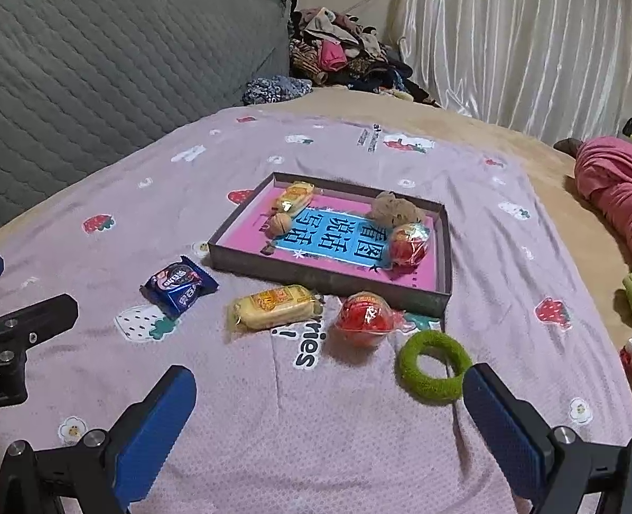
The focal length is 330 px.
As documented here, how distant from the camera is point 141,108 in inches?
30.36

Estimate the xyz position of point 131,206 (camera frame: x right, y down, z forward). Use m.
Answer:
(-0.322, -0.091, 0.499)

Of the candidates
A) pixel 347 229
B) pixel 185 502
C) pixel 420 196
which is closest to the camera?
pixel 185 502

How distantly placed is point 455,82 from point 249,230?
2.394m

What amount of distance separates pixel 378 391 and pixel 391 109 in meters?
1.314

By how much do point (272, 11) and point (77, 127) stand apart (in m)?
1.310

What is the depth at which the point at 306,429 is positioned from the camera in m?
0.236

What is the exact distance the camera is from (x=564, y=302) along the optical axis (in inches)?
14.52

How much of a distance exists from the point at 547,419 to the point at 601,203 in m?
0.782

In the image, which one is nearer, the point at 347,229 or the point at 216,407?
the point at 216,407

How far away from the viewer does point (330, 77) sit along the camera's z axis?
5.589 ft

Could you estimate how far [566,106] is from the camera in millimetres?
1933

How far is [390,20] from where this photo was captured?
2097mm

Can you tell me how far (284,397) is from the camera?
0.857ft

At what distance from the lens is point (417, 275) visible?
41.1 centimetres

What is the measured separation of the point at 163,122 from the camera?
0.871 metres

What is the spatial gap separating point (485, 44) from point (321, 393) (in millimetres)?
2715

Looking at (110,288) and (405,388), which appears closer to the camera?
(405,388)

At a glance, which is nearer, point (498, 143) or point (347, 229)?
point (347, 229)

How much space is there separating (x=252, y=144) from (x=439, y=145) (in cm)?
51.8

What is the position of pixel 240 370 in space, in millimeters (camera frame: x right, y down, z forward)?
(-71, 105, 283)

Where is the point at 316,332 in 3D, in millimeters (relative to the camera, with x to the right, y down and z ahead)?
(0, 78, 330)

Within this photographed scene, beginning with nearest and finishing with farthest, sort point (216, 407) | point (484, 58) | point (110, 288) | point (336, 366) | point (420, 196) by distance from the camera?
1. point (216, 407)
2. point (336, 366)
3. point (110, 288)
4. point (420, 196)
5. point (484, 58)
